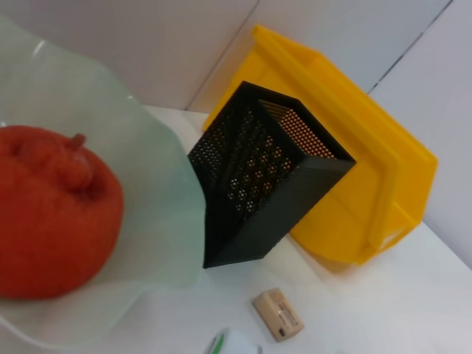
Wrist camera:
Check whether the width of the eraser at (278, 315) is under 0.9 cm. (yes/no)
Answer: no
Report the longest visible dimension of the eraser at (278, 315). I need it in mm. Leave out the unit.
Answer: 34
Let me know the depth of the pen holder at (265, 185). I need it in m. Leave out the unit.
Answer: 0.278
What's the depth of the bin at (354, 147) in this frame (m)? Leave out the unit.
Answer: 0.366
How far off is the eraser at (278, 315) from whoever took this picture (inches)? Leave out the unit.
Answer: 11.7
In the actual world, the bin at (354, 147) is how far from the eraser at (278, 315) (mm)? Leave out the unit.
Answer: 151
